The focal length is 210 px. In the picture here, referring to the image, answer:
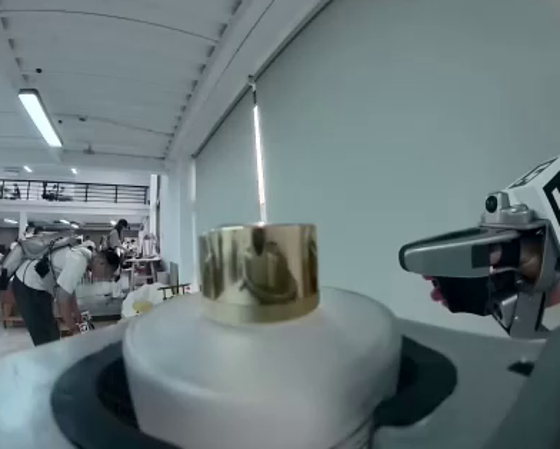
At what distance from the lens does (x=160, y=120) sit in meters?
2.429

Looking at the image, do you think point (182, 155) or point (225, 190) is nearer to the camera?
point (225, 190)

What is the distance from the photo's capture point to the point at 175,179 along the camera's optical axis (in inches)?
123.82

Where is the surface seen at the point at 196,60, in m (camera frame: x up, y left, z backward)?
(1.507, 0.742, -1.577)

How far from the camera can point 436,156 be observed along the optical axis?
0.667 meters

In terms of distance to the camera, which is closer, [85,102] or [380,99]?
[380,99]

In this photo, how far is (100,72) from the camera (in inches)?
53.43

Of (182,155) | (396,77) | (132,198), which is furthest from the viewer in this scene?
(132,198)

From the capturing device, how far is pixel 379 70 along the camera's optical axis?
0.793 meters

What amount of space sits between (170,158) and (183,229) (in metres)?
1.396

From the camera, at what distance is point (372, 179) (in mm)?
885

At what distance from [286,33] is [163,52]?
110.3cm

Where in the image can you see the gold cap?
[259, 270]

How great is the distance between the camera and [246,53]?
1.385 m

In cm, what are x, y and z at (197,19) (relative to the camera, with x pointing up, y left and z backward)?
(155.1, 58.6, -115.4)

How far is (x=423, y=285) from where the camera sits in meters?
0.722

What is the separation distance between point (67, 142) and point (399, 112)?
418.2cm

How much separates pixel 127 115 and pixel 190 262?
214.6 cm
